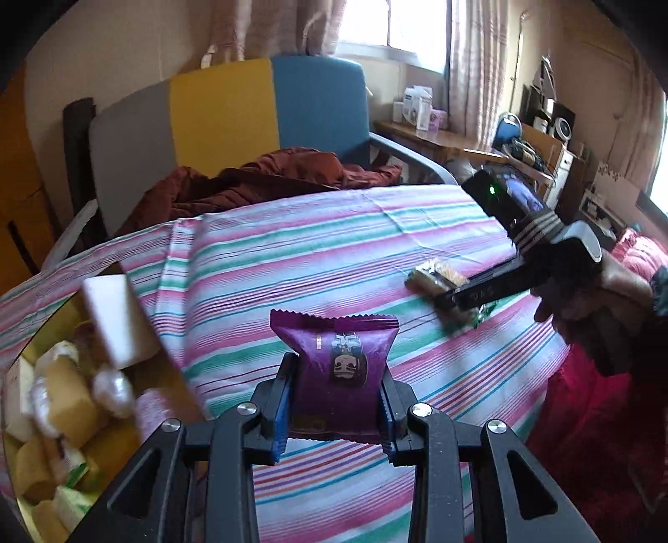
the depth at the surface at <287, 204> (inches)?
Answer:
It's 16.7 in away.
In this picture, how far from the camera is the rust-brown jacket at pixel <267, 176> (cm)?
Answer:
Around 49.4 cm.
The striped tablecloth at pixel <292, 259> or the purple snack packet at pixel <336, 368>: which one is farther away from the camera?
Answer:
The striped tablecloth, by depth.
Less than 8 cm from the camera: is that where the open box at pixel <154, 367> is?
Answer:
No
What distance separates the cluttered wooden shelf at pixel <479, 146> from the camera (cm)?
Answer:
Its depth is about 99.7 cm.
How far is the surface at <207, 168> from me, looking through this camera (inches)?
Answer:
I'd estimate 29.9 in.
